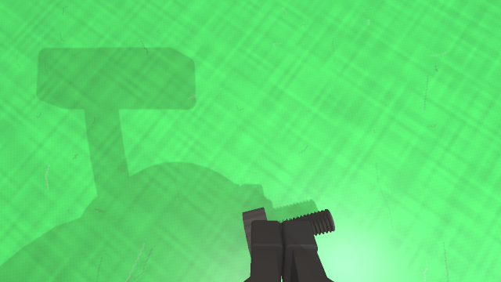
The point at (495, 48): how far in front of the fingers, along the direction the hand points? 9.1 centimetres
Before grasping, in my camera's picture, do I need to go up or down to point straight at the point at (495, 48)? Up
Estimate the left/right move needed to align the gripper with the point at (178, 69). Left 5.9 centimetres
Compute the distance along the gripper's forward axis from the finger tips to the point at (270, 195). 4.7 centimetres
